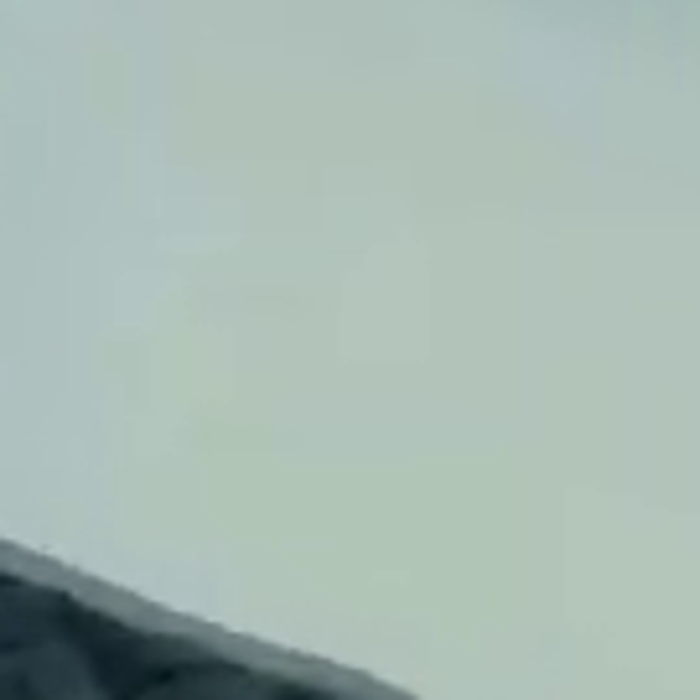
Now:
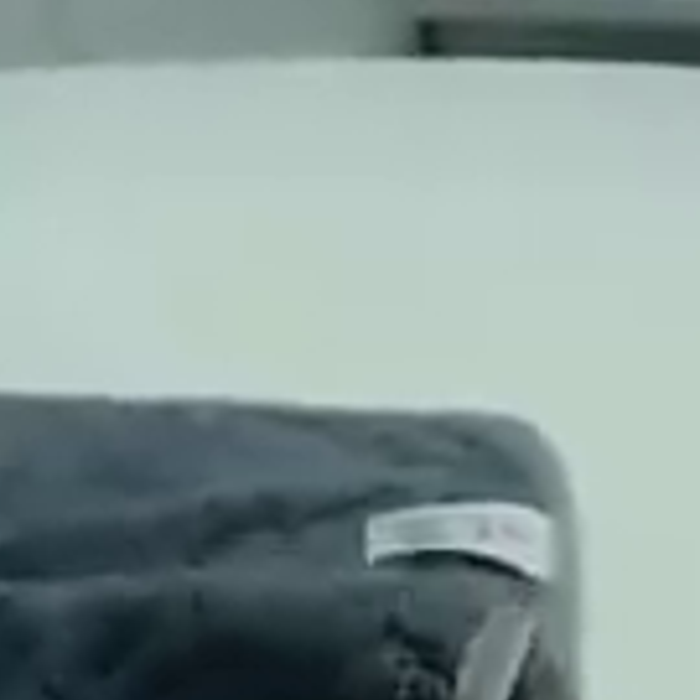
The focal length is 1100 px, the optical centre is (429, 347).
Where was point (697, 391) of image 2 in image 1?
out of view
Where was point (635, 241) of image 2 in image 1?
out of view
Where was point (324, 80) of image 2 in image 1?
out of view
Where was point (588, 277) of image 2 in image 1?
[653, 348]
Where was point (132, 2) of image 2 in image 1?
out of view
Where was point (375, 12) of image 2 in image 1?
out of view
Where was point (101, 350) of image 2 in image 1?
out of view
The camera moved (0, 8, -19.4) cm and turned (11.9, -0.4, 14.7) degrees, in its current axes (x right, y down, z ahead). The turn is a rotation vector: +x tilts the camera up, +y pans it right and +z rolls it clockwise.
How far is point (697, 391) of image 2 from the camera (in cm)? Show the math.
Match in image 1: out of view, so can't triangulate
Depth ≈ 39.4 cm
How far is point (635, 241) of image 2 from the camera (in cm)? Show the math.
Match in image 1: out of view, so can't triangulate
Depth ≈ 55.2 cm
